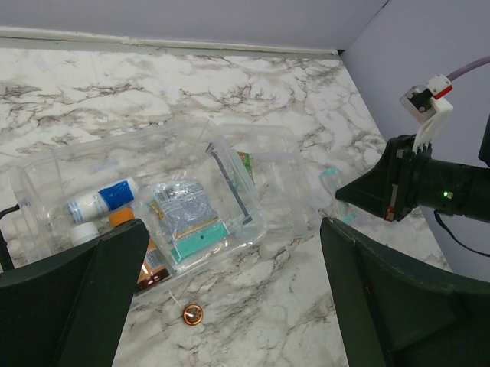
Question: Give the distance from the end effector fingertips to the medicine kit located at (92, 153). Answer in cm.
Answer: 34.1

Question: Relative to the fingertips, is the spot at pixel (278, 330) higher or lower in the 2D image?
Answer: lower

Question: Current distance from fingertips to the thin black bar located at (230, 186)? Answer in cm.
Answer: 25.2

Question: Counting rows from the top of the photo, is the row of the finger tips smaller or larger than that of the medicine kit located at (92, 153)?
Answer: larger

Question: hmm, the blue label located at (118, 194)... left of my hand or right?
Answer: left

